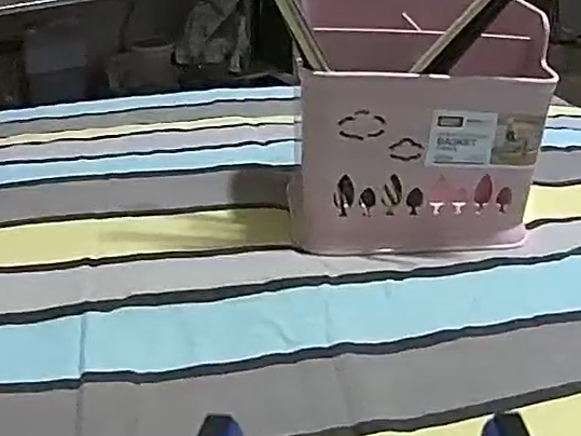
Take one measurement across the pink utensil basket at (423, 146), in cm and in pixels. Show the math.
Actual span ≈ 14.1 cm
Edge pixels: (299, 117), (545, 129)
Apparent span = √((545 − 299)² + (129 − 117)²) = 246 px
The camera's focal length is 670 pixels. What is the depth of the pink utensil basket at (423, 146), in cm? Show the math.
Depth = focal length × actual span ÷ apparent span = 670 × 14.1 ÷ 246 = 38.4 cm
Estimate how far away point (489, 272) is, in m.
0.37
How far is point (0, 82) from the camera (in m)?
1.39
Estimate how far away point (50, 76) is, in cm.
146.5
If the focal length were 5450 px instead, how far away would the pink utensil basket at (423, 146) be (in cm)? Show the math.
Depth = focal length × actual span ÷ apparent span = 5450 × 14.1 ÷ 246 = 312.4 cm
